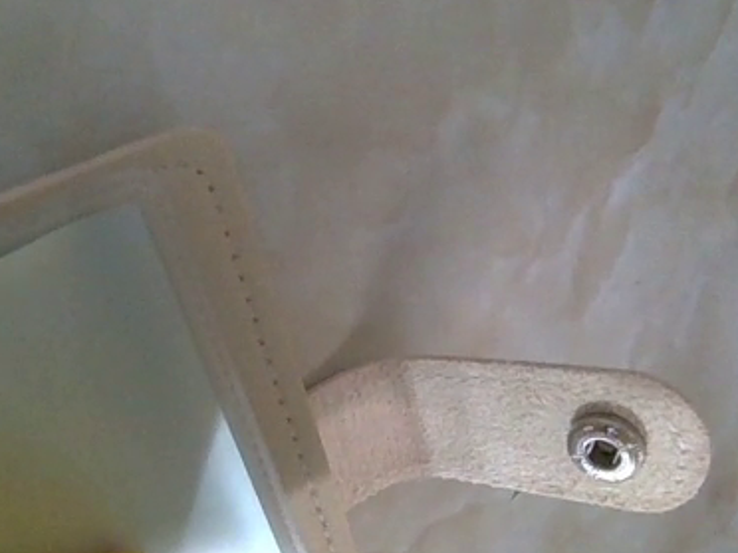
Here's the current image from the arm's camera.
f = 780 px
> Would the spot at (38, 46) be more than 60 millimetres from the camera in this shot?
Yes.
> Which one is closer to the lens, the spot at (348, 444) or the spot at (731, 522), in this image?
The spot at (348, 444).
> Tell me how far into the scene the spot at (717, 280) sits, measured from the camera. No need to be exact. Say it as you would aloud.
Two hundred millimetres.
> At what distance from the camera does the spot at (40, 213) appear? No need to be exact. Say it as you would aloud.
Eighty-two millimetres.
